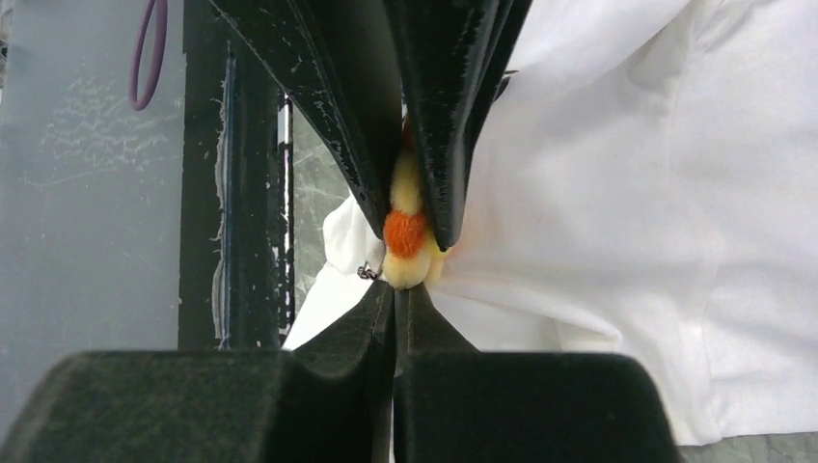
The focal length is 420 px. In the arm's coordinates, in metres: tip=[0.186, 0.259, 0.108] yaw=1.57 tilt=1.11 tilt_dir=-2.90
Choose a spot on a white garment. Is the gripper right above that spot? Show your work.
White garment: pixel (635, 251)
Where the gripper would land: (478, 290)
Gap right in the picture ≈ 0.079 m
Gap up in the picture ≈ 0.017 m
Picture right, in the arm's axes = (cos(yaw), sin(yaw)) = (cos(1.57), sin(1.57)) = (0.001, 1.000)
Picture up, in the arm's axes = (-sin(yaw), cos(yaw)) = (-1.000, 0.001)
Move = gap right × picture right + gap up × picture up = 0.079 × (0.001, 1.000) + 0.017 × (-1.000, 0.001) = (-0.017, 0.079) m
Goal = tip + move = (0.186, 0.259) + (-0.017, 0.079) = (0.169, 0.338) m
Distance to move = √((-0.017)² + 0.079²) = 0.081 m
Lined up (within 0.02 m)? 0.081 ≥ 0.02, so no
